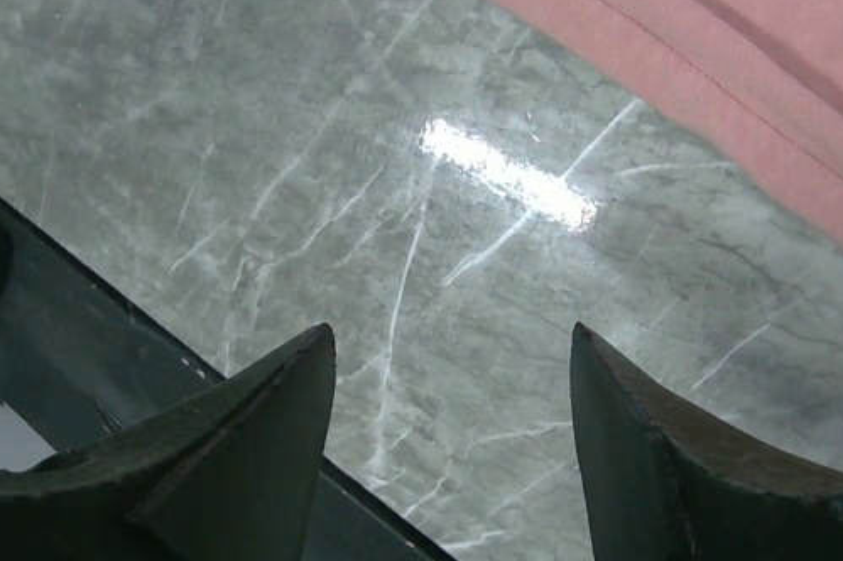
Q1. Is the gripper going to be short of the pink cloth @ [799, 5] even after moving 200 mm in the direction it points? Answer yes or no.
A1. No.

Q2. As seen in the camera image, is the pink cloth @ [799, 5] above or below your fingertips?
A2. The pink cloth @ [799, 5] appears above the fingertips in the camera image.

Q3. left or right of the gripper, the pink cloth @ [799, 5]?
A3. Right, judging by the image.

